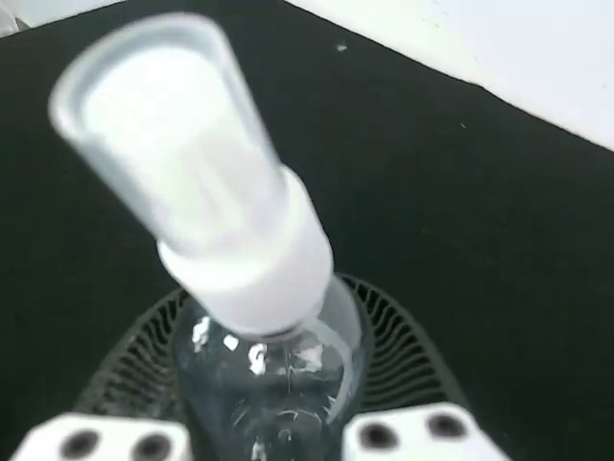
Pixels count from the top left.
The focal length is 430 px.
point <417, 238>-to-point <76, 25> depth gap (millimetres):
115
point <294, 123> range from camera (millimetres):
265
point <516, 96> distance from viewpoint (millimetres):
313
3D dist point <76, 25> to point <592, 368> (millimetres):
384
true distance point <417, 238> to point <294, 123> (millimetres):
106
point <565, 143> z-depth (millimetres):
265
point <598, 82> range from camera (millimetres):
280
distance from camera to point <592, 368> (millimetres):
176
